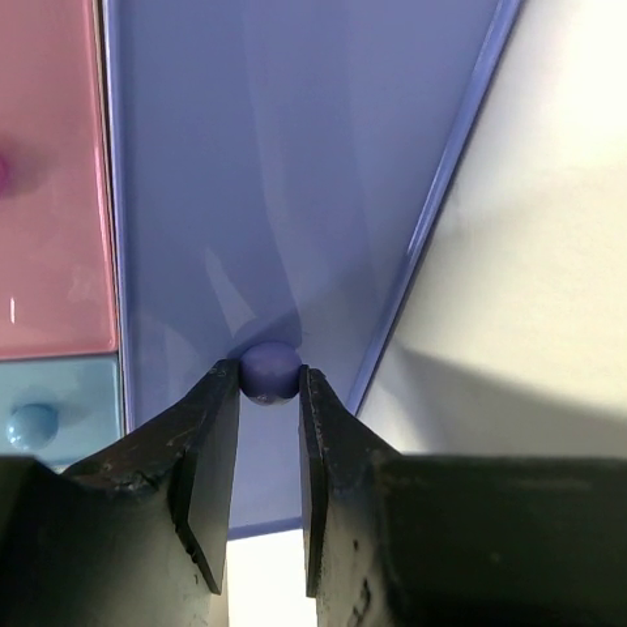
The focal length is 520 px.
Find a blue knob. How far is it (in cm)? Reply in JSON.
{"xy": [271, 365], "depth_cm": 14.2}
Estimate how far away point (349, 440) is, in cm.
8.8
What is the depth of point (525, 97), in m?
0.103
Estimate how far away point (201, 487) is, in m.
0.082
